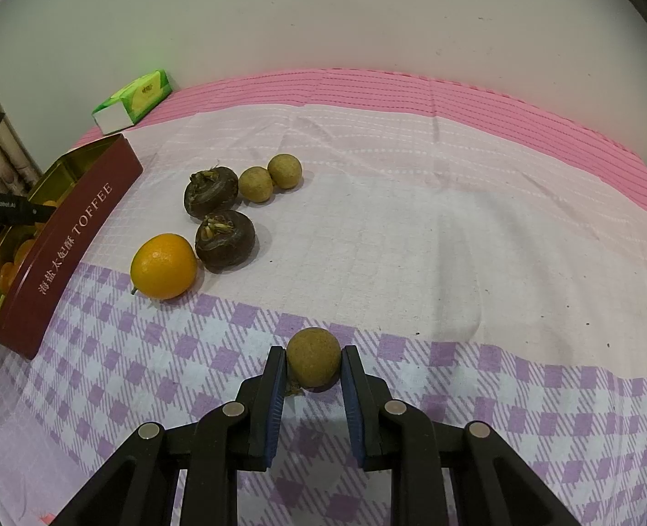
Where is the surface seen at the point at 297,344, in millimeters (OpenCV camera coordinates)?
(-10, 33, 110)

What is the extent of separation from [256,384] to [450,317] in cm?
9.9

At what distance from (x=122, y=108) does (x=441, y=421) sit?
1.805 feet

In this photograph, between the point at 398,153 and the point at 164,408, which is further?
the point at 398,153

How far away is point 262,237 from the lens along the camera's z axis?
17.3 cm

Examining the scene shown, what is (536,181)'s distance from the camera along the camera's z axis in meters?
0.192

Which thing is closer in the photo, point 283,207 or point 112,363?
point 112,363

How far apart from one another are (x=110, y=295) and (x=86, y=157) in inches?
9.35

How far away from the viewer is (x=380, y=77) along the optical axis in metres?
0.331

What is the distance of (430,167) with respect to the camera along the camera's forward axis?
0.203 m

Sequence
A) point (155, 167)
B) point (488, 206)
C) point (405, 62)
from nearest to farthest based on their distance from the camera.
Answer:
point (488, 206), point (155, 167), point (405, 62)

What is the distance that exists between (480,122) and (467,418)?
11.80 inches

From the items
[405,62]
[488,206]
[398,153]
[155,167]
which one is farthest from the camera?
[405,62]

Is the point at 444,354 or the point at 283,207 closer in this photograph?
the point at 444,354

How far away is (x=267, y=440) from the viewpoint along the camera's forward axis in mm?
65

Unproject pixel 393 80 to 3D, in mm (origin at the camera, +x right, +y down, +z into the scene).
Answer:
(98, -254, 324)

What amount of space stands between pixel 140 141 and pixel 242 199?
0.254 meters

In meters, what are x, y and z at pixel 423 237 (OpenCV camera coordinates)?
(0.060, -0.016, 0.163)

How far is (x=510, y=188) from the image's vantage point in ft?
0.611

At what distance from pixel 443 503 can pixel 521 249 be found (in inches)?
6.50

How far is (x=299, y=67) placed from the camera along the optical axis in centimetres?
37.0

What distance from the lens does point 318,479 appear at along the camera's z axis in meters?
0.094

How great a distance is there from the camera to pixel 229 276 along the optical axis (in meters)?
0.158
